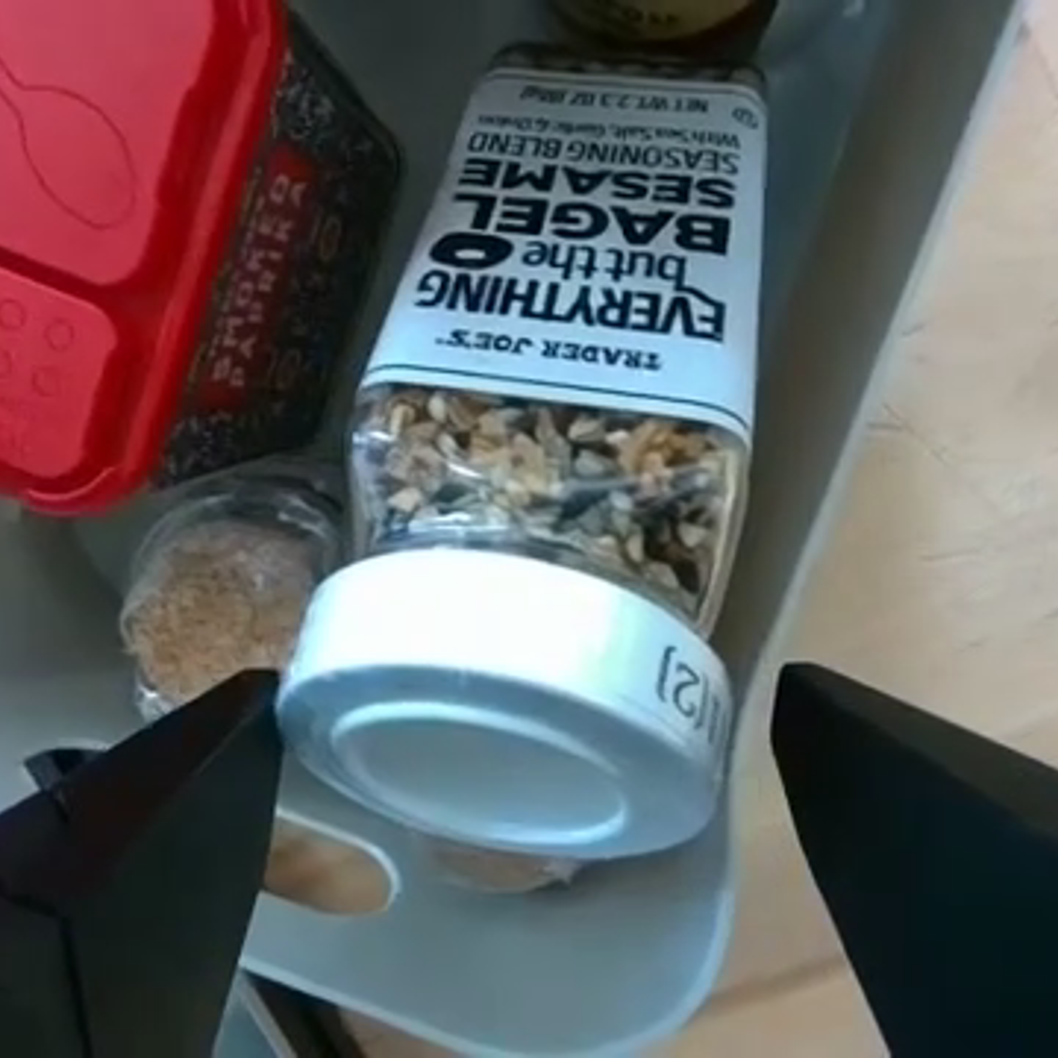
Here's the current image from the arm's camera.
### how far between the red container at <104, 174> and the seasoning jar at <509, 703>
7.0 cm

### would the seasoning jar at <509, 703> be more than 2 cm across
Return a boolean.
true

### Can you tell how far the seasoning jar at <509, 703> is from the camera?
8.5 cm

